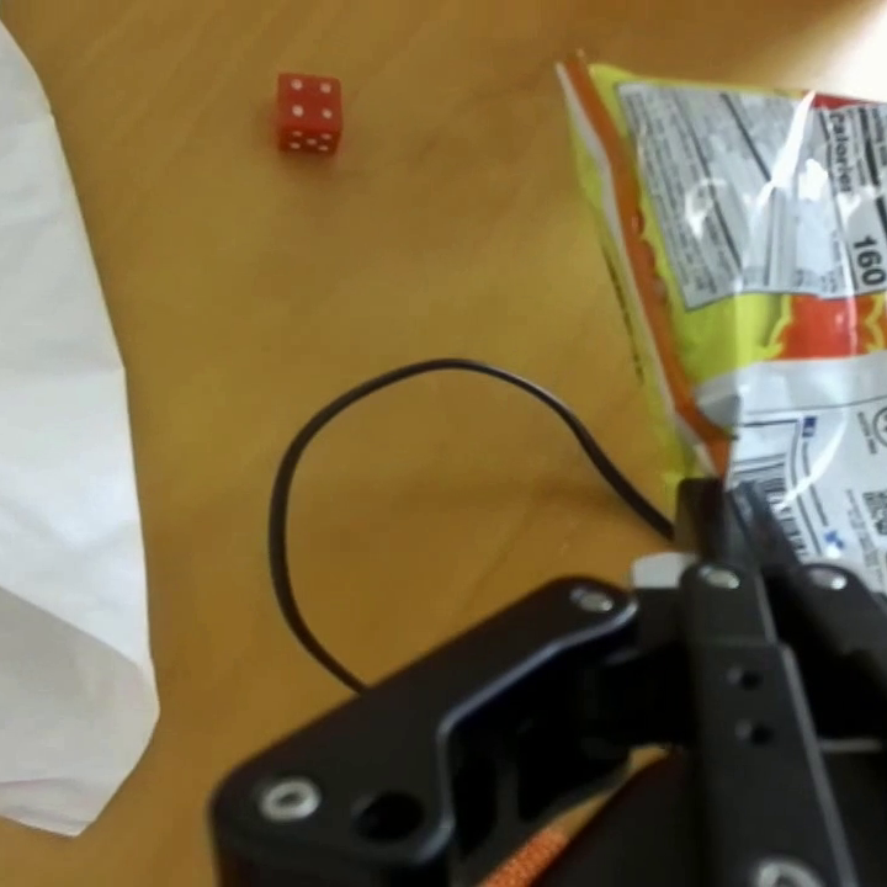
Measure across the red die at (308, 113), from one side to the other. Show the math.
True span ≈ 1.5 cm
Edges: (279, 113), (340, 113)
Apparent span = 340 − 279 = 61 px
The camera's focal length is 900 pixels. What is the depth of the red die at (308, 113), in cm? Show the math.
Distance = focal length × true span ÷ apparent span = 900 × 1.5 ÷ 61 = 22.1 cm
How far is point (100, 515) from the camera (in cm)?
20.8
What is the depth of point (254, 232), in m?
0.239
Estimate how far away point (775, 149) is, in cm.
17.7
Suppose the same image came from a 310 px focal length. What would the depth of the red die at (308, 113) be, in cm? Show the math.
Distance = focal length × true span ÷ apparent span = 310 × 1.5 ÷ 61 = 7.6 cm
